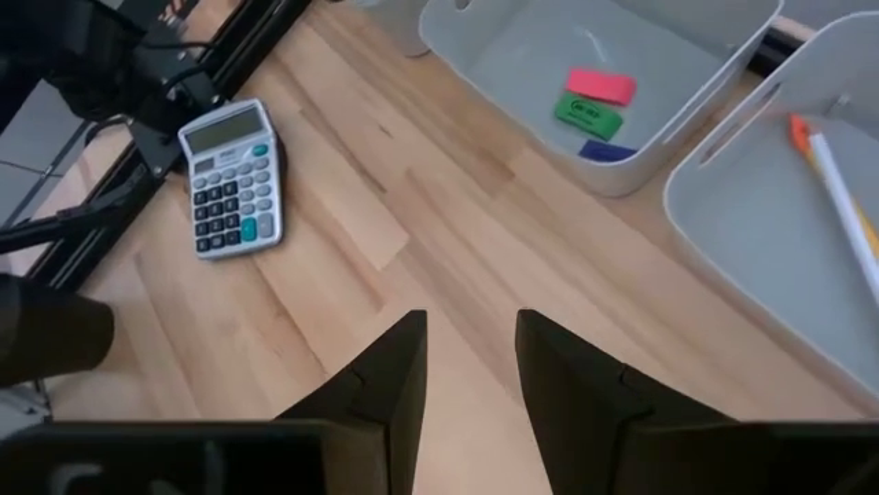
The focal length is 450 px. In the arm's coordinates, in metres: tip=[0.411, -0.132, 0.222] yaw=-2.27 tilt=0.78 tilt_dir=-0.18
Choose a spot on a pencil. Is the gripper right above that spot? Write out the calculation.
Pencil: pixel (839, 186)
Going straight down, the gripper lands at: (596, 367)
Gap right in the image ≈ 0.145 m
Gap up in the image ≈ 0.097 m
Image right, in the arm's axes = (cos(yaw), sin(yaw)) = (cos(-2.27), sin(-2.27)) = (-0.644, -0.765)
Image up, in the arm's axes = (-sin(yaw), cos(yaw)) = (0.765, -0.644)
Move = gap right × image right + gap up × image up = 0.145 × (-0.644, -0.765) + 0.097 × (0.765, -0.644) = (-0.019, -0.173) m
Goal = tip + move = (0.411, -0.132) + (-0.019, -0.173) = (0.392, -0.305) m
Distance to move = √((-0.019)² + (-0.173)²) = 0.174 m
Lined up (within 0.02 m)? 0.174 ≥ 0.02, so no
